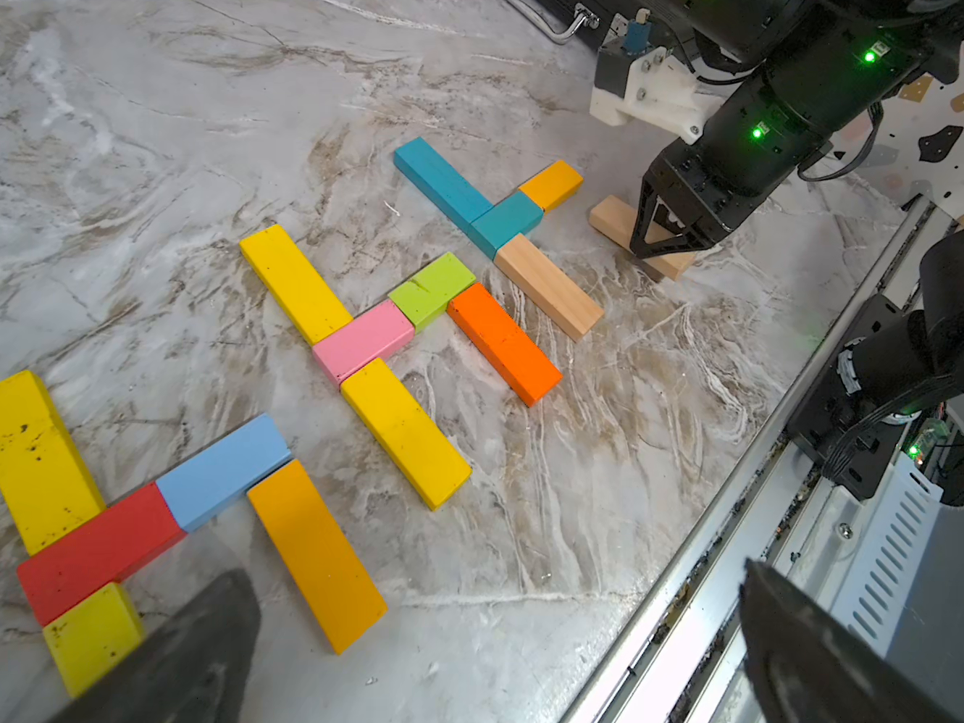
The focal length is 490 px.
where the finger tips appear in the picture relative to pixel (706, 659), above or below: above
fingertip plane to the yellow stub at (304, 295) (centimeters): 22.7
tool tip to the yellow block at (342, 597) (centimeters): 18.6
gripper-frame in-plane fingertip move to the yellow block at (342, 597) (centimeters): left: 7.7 / down: 14.0
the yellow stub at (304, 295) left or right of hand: left
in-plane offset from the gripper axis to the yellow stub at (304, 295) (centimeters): left: 12.5 / down: 4.5
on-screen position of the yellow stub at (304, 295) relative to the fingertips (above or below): above
